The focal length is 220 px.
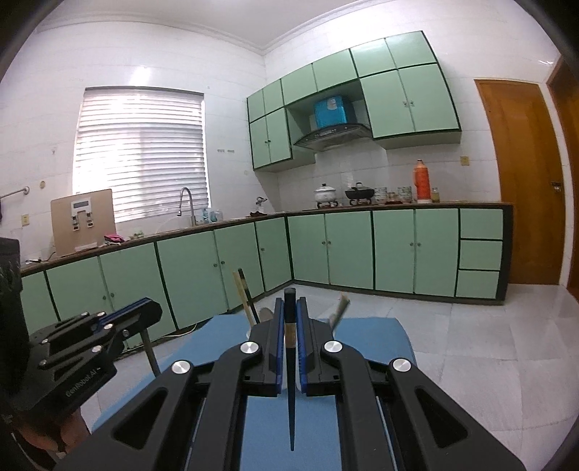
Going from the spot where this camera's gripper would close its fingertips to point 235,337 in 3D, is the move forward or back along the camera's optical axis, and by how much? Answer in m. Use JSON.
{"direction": "forward", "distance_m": 0.445}

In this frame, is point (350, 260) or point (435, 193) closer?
point (435, 193)

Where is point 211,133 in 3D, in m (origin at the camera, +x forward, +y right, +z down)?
(2.199, -0.896, -1.300)

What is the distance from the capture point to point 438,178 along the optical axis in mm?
1731

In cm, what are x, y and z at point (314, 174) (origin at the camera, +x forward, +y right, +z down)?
(265.4, 30.9, -89.3)

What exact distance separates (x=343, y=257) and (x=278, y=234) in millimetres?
707

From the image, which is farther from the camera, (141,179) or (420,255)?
(141,179)

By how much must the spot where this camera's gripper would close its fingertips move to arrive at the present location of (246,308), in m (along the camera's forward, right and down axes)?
(0.256, -0.077, 0.074)

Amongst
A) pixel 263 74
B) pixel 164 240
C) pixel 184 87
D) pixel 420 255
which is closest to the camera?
pixel 164 240

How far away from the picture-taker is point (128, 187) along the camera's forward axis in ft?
5.153

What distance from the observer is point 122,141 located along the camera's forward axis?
1.458m

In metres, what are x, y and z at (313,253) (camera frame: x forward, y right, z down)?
(2.233, 0.239, 0.070)

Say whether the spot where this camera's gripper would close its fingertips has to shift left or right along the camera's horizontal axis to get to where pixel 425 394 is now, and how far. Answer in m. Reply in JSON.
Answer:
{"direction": "right", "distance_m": 0.042}

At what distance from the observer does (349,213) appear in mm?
1882

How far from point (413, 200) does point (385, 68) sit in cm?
124.3

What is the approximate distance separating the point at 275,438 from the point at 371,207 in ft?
5.735

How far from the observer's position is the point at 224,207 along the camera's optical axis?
2397mm

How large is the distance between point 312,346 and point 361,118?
8.572 feet

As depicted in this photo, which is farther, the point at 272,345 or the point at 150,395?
the point at 272,345

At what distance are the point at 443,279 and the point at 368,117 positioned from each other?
148.8 cm

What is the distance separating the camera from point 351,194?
2.019 meters

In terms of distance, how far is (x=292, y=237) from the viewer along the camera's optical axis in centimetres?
236.6

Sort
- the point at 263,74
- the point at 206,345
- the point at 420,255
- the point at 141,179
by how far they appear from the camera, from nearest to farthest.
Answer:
the point at 206,345 < the point at 420,255 < the point at 141,179 < the point at 263,74

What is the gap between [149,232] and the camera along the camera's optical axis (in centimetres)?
176.1

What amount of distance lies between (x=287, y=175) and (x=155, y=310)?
9.753 feet

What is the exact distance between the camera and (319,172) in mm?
2598

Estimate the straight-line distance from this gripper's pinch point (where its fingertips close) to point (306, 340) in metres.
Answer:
0.044
